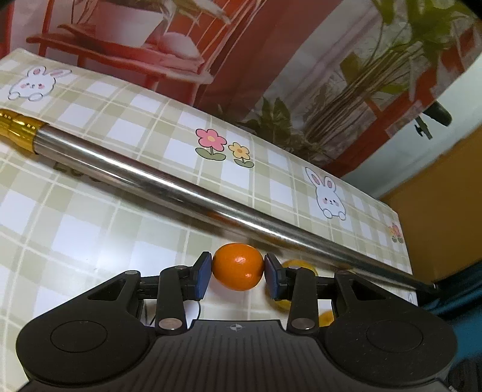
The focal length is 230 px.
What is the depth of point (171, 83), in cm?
39.2
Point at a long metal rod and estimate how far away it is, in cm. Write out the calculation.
Position in the image: (186, 197)
Edges: (228, 229), (238, 202)
Size in the image = √((238 − 228)² + (229 − 202)²) = 29 px
Physical size ≈ 2.4 cm
Depth = focal length × physical size ÷ size in the image = 230 × 2.4 ÷ 29 = 19.0 cm
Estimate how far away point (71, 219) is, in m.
0.137
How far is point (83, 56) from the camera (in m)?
0.299
